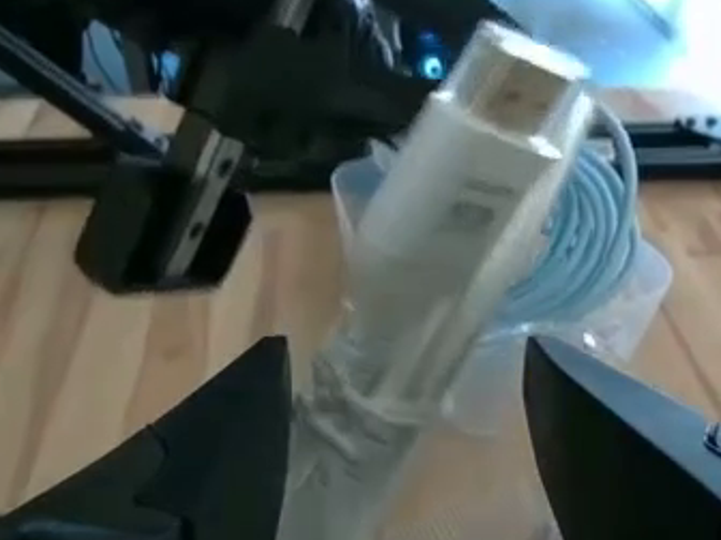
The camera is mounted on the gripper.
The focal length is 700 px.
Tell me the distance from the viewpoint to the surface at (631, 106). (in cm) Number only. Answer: 68.7
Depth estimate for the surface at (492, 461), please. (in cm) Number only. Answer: 39.0
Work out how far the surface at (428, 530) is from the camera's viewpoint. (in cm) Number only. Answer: 35.8
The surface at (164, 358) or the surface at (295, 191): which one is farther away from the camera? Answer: surface at (295, 191)
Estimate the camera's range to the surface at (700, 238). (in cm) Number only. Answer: 54.4
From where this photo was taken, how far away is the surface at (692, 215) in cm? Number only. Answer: 56.7
